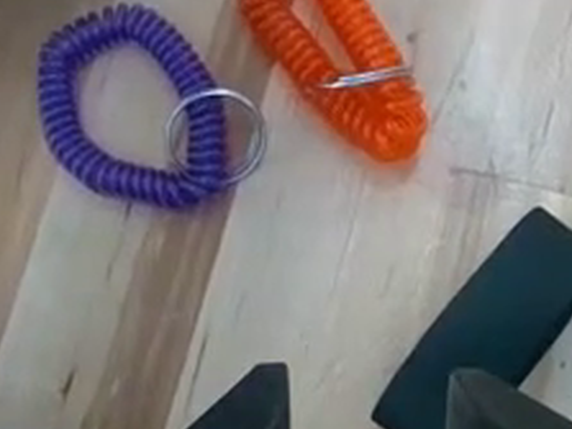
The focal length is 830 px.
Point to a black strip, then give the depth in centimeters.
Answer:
(493,335), 17.3 centimeters

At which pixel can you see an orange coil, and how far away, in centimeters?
(329, 42), 20.1 centimeters

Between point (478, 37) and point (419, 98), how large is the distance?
0.086 ft

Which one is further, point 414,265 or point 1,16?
point 1,16

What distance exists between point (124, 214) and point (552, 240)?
9.8 cm

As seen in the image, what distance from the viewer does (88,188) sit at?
201mm

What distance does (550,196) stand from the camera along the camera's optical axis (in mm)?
189

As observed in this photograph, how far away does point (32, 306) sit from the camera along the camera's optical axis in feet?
0.642

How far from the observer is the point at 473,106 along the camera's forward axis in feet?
0.642

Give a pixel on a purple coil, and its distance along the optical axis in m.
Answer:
(134, 109), 0.204 m

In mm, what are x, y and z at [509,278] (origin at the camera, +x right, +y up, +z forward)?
(47, -14, 176)

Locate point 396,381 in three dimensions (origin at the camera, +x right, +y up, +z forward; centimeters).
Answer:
(2.3, -3.5, 17.2)

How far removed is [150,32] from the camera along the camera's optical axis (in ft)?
0.667

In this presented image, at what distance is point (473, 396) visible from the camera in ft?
0.309

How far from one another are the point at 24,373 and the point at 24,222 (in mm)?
36

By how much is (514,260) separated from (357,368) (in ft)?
0.136

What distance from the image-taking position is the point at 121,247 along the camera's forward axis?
197 millimetres

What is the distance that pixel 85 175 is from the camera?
19.5cm

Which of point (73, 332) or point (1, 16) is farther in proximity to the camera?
point (1, 16)
